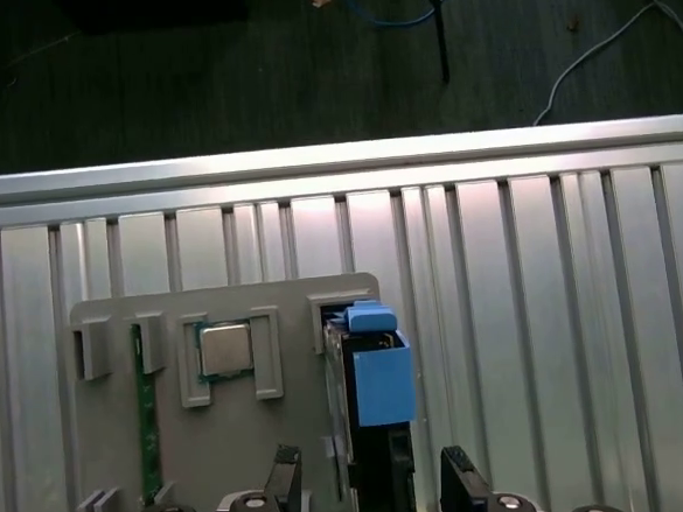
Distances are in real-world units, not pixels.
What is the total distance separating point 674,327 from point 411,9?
109.2 centimetres

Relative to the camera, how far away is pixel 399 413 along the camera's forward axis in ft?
0.522

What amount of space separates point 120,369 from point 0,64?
119.4 centimetres

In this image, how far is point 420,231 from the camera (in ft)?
1.060

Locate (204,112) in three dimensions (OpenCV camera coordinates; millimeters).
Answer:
(-331, -348, 1120)

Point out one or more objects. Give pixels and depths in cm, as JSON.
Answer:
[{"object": "memory stick", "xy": [147, 411], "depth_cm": 28.0}, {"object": "disk", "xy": [383, 381], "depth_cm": 15.9}]

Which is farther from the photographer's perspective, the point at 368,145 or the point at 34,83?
the point at 34,83

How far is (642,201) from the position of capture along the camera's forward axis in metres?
0.334

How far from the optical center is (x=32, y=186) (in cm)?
30.6

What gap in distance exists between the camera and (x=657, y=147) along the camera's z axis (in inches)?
13.33

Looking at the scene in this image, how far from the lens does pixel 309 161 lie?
32.1cm

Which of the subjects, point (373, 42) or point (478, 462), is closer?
point (478, 462)

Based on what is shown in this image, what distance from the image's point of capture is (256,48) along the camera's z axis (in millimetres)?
1143

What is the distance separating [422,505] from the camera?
305mm

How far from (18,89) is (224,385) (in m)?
1.182

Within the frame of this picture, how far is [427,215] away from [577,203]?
0.110 m

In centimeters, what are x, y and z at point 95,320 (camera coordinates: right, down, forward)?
(-15.8, 4.1, 29.4)
